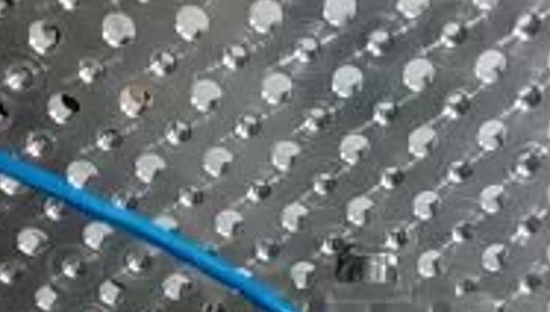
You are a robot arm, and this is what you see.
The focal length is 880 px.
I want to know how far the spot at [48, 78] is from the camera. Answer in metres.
0.257 metres.
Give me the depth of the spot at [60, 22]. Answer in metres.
0.251 metres.
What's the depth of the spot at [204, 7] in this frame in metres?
0.246 metres.
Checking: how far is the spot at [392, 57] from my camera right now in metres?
0.247 metres.
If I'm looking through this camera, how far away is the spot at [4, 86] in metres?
0.259 metres.
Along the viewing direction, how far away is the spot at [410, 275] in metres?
0.270 metres.
